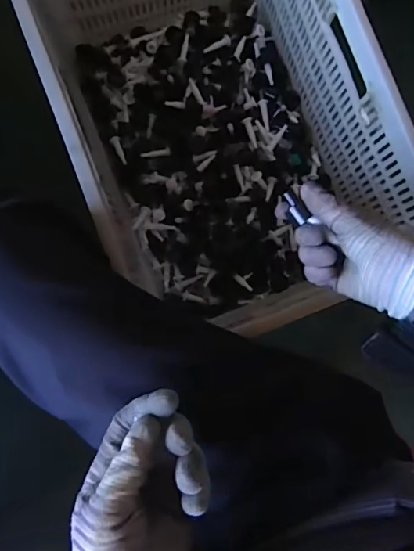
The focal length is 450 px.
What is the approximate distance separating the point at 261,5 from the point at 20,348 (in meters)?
0.807

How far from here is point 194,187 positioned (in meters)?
0.829

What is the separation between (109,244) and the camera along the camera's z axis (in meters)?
0.541

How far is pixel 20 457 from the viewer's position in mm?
747

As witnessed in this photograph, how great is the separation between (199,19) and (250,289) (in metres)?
0.537

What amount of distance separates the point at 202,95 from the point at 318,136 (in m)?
0.232

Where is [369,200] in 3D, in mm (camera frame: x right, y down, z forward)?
(273, -126, 734)

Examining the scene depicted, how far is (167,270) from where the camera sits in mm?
834

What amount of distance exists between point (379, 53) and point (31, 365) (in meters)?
0.546

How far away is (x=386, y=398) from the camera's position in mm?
1014

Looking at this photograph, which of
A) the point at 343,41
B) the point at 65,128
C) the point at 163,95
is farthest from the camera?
the point at 163,95

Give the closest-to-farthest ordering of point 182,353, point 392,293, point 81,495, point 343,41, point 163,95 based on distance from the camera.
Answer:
point 81,495, point 392,293, point 182,353, point 343,41, point 163,95

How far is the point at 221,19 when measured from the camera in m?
0.880

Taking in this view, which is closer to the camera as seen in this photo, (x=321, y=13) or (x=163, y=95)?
(x=321, y=13)

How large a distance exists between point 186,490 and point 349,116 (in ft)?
1.930

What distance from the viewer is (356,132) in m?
0.665

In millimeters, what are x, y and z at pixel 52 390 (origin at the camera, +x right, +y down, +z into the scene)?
(-126, 94, 377)

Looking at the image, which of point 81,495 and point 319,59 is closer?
point 81,495

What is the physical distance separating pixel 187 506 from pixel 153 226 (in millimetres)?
594

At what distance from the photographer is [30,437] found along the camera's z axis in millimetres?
763

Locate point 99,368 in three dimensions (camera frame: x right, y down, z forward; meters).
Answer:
(-0.087, 0.075, 0.374)

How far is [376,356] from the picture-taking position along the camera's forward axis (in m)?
0.402

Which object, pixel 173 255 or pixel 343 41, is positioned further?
pixel 173 255
